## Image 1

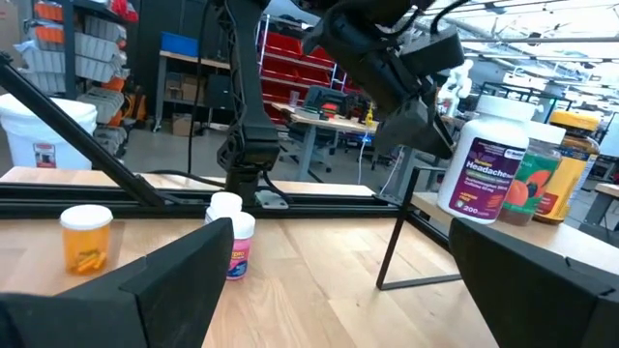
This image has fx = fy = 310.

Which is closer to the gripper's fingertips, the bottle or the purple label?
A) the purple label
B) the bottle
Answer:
A
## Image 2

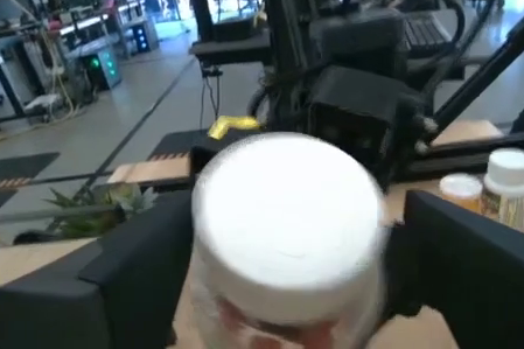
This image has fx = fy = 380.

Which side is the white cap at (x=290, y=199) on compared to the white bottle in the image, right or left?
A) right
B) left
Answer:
B
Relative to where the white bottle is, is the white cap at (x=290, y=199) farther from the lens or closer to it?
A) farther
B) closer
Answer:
B
